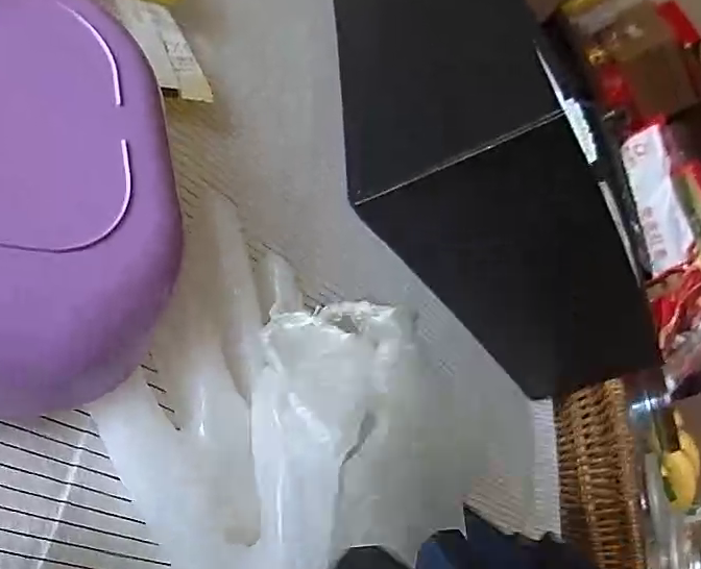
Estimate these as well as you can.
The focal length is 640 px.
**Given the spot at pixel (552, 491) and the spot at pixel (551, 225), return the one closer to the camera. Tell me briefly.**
The spot at pixel (551, 225), I think.

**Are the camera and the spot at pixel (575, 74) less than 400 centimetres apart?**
Yes

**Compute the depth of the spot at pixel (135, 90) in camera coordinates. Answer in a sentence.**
It's roughly 15.5 centimetres from the lens.

